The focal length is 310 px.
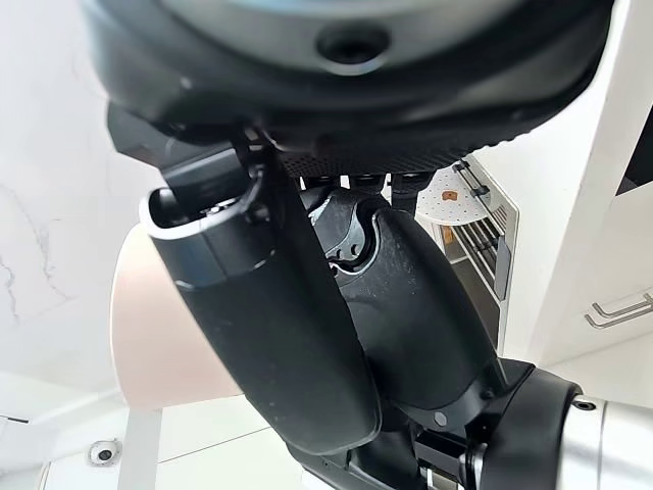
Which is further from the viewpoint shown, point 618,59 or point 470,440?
point 618,59

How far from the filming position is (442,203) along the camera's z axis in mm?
546

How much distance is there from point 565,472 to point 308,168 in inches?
4.62

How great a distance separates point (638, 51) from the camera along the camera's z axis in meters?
0.188

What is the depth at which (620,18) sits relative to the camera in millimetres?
173

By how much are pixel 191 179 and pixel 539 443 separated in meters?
0.129

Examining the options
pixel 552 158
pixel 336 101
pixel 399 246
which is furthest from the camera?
pixel 552 158

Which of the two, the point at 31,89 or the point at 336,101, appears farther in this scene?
the point at 31,89

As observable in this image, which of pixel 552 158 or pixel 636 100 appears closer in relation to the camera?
pixel 636 100

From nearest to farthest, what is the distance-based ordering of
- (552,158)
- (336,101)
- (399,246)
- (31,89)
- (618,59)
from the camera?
(336,101)
(399,246)
(618,59)
(552,158)
(31,89)

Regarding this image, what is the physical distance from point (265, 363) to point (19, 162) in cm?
85.3

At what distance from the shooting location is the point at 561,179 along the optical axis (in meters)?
0.300

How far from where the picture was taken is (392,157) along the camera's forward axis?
69mm

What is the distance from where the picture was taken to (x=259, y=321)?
67 mm

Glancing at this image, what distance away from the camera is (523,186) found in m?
0.378

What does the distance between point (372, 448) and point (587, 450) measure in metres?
0.074

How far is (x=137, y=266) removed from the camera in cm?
14.4

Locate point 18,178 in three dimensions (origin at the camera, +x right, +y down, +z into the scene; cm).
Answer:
(-64.7, -16.3, 64.0)

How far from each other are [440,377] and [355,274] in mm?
43

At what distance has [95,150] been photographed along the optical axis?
0.643m

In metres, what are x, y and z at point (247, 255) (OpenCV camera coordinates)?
(-0.016, 0.000, 0.061)

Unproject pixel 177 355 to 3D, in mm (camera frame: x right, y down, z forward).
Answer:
(-73, 49, 151)

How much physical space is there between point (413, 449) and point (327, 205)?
0.345 feet
